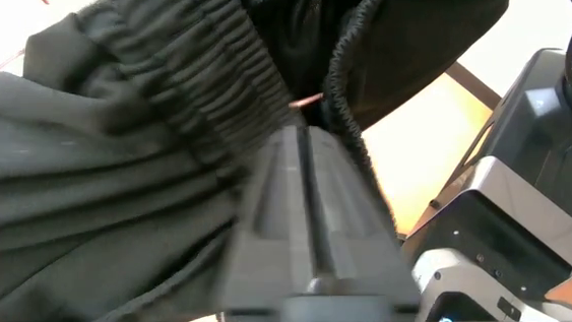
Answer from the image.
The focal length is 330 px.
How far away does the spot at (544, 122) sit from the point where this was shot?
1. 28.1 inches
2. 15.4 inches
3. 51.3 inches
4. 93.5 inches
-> 2
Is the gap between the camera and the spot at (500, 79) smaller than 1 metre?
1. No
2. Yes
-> 1
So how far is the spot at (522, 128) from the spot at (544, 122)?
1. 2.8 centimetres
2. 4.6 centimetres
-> 1
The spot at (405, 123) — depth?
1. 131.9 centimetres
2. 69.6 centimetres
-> 1
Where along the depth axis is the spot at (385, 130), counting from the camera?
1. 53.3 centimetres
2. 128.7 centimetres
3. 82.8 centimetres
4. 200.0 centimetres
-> 2
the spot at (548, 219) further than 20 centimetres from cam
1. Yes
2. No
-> 1
